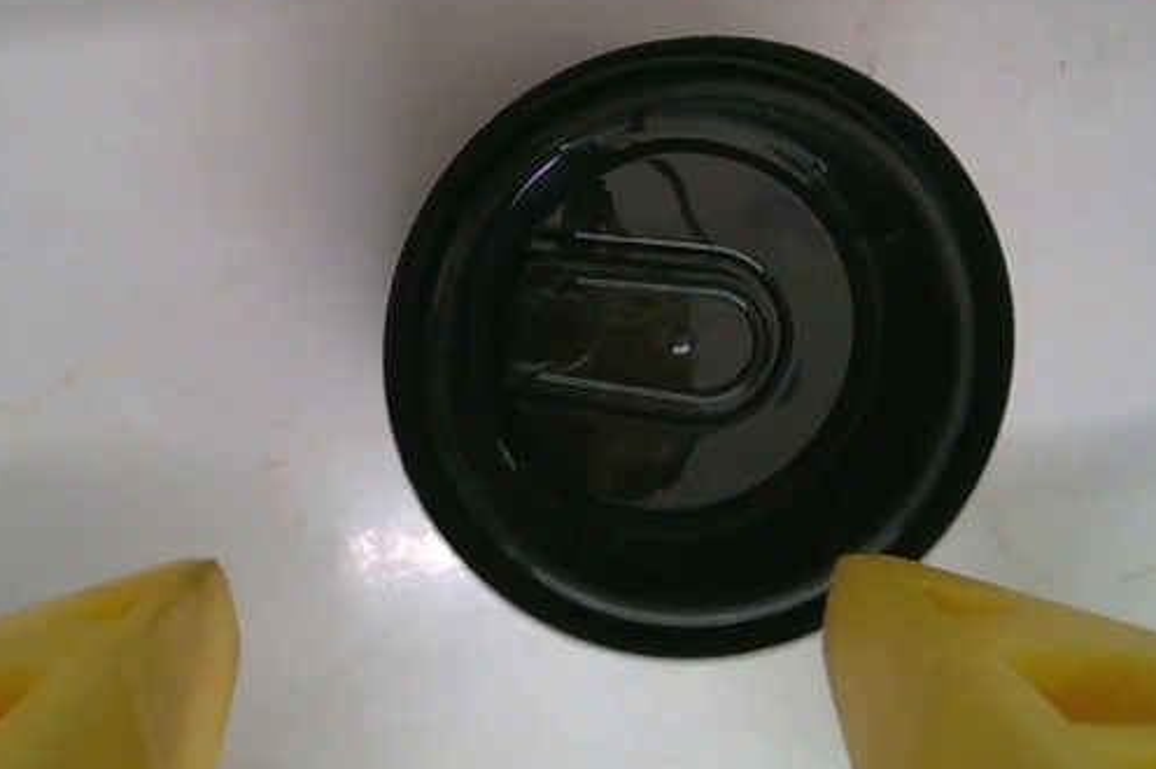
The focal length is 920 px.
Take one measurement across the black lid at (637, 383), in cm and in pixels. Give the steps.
Actual size ≈ 8.9 cm
Endpoints: (437, 522), (957, 163)
Size in the image = √((957 - 437)² + (522 - 163)²) = 632 px
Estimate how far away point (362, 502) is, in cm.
19.0
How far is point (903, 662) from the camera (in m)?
0.076
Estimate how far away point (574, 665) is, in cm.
20.8
